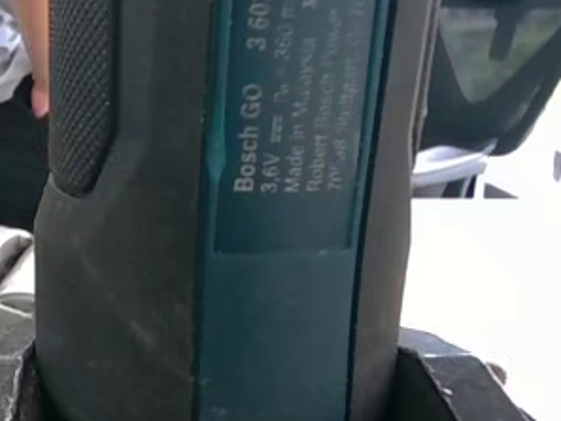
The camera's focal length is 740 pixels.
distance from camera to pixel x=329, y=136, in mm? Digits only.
64
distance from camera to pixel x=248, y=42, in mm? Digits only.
61
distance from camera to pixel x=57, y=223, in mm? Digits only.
69
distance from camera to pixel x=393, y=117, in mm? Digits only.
67
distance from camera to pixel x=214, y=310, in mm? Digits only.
65
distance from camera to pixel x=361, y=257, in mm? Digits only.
69
